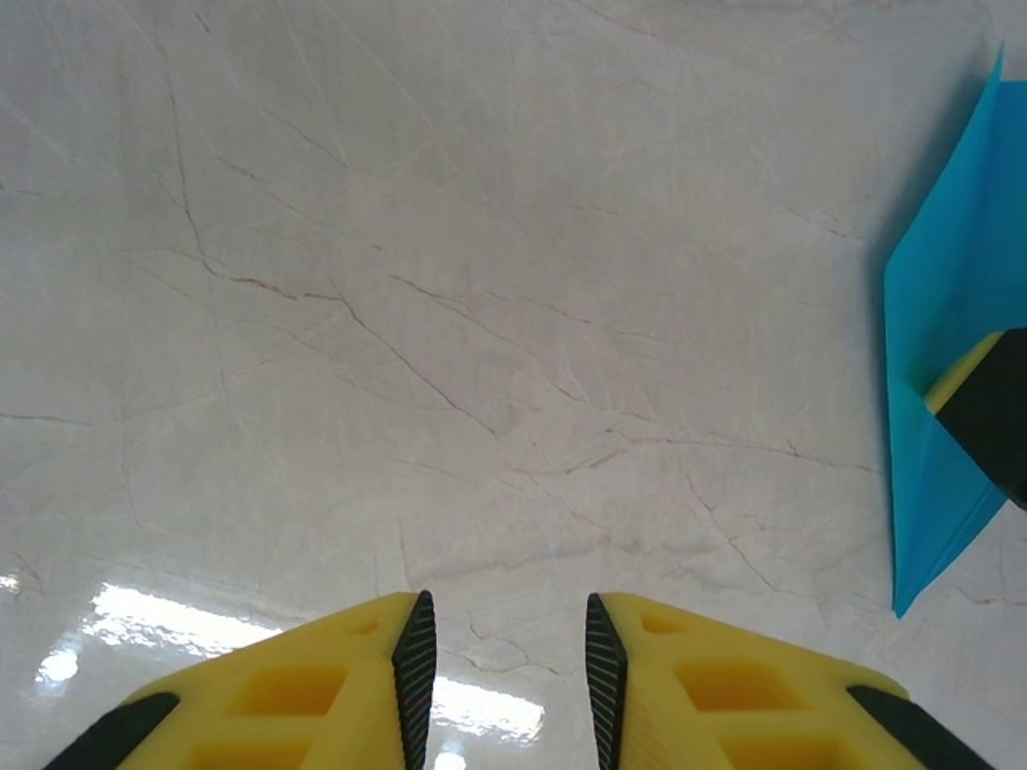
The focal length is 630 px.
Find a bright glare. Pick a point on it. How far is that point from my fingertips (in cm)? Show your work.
Where the fingertips would meet: at (509, 625), depth ~ 9.3 cm
Bright glare: at (475, 709), depth ~ 20.0 cm
Forward = object depth - fingertip depth = 20.0 - 9.3 = 10.7 cm
Right of the fingertips ~ -1.0 cm
Down from the fingertips ~ 6.8 cm
Straight-line distance = sqrt(forward**2 + right**2 + down**2) = sqrt(10.7**2 + (-1.0)**2 + 6.8**2) = 12.7 cm
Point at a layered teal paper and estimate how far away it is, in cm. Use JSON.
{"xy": [957, 268], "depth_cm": 23.7}
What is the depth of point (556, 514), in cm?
20.1
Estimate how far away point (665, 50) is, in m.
0.196
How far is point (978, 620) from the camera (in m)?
0.267
